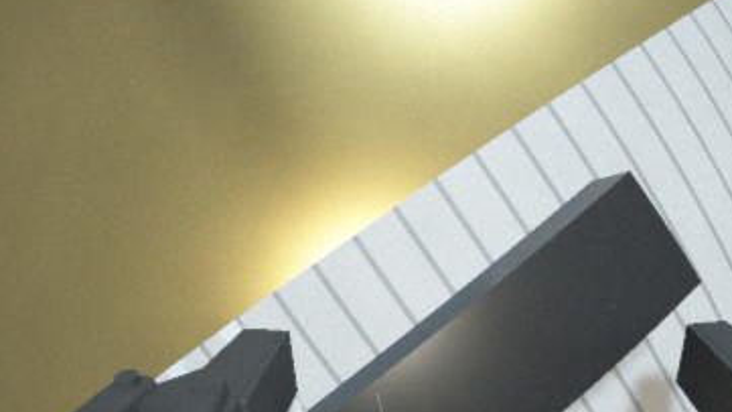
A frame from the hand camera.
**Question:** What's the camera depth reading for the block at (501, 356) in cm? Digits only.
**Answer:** 8.8

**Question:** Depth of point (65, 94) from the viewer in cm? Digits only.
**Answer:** 11.3

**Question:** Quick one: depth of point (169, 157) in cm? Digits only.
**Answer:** 11.1

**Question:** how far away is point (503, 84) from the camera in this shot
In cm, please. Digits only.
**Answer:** 11.1

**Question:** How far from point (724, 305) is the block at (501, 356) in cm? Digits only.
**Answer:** 6.8

